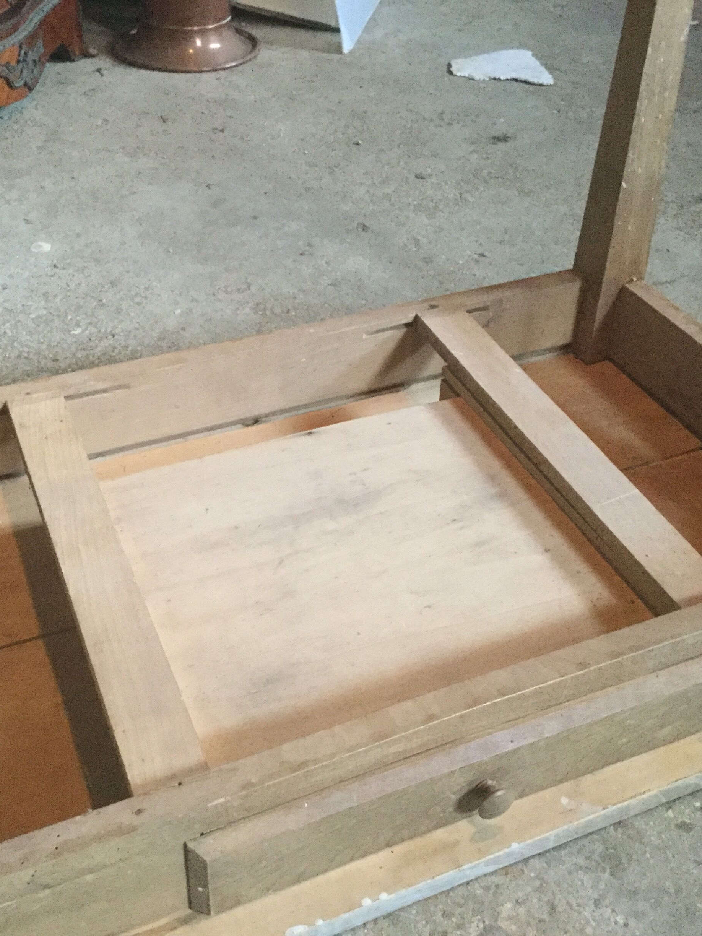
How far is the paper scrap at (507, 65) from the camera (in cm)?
282.4
